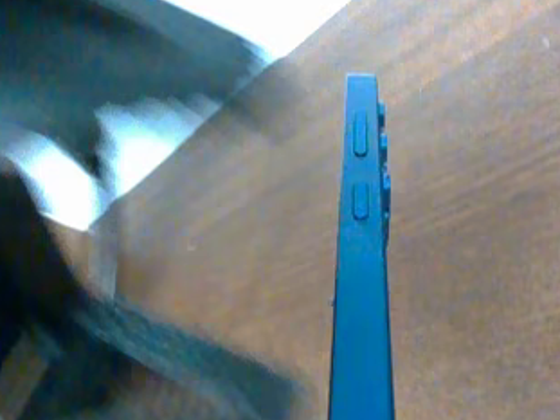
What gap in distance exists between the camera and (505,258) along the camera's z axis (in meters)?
0.270

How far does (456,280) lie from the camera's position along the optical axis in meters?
0.290

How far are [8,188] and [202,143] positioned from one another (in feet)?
1.675

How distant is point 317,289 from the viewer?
38.8 cm

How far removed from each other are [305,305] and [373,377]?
0.320 m

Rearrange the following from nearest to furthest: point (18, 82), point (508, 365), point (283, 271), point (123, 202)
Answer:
point (18, 82) < point (508, 365) < point (283, 271) < point (123, 202)

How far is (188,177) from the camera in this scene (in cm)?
67.1

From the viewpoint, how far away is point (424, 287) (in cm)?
30.7

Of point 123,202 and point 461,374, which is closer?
point 461,374

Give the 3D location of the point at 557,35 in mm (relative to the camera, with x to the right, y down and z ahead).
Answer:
(148, -94, 297)

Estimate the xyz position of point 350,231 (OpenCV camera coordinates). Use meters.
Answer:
(0.013, 0.004, 0.103)

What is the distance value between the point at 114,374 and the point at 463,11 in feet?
1.032

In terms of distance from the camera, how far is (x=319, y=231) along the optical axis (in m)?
0.413

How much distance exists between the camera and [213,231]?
0.561 meters

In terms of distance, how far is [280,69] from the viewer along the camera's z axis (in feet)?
1.908

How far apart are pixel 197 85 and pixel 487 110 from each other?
10.61 inches

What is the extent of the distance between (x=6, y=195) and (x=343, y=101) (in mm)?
326

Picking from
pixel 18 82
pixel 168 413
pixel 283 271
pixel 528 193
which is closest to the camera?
pixel 18 82

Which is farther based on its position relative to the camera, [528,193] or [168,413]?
[528,193]

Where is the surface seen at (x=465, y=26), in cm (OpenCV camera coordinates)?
(11.9, -11.8, 36.7)

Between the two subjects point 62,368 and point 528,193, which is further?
point 528,193

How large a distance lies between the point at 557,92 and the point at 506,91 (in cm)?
3.5

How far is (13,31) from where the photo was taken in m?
0.093
